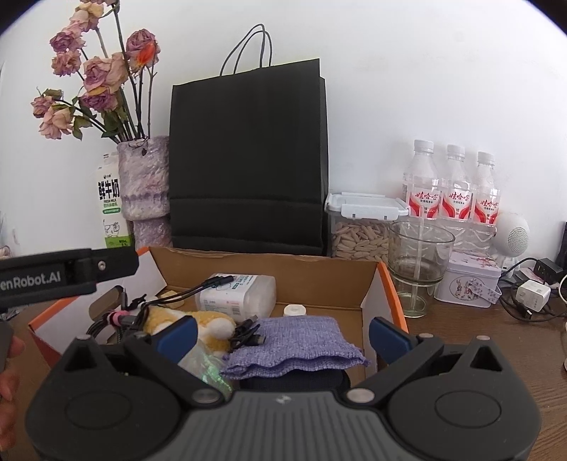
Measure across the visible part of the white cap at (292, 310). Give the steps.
Actual size ≈ 2.6 cm
Opposite edges: (284, 310), (306, 310)
Size in pixels = 306 − 284 = 22 px
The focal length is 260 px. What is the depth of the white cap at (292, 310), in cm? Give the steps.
Distance from the camera = focal length × actual size / size in pixels = 260 × 2.6 / 22 = 30.7 cm
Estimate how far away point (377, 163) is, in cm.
41.0
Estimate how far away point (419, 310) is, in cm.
29.9
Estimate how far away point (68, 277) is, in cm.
9.6
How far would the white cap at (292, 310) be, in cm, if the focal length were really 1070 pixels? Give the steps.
Distance from the camera = focal length × actual size / size in pixels = 1070 × 2.6 / 22 = 126.5 cm
